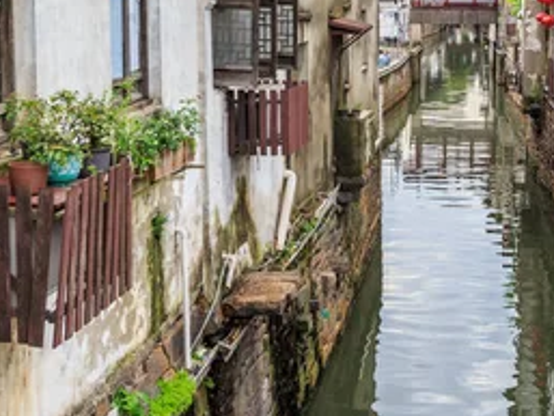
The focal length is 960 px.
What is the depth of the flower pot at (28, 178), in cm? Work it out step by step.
Edge pixels: (8, 178), (47, 178)
True size ≈ 21.0 cm
Size in pixels = 47 - 8 = 39 px
Distance from the camera = focal length * true size / size in pixels = 960 * 21.0 / 39 = 516.9 cm
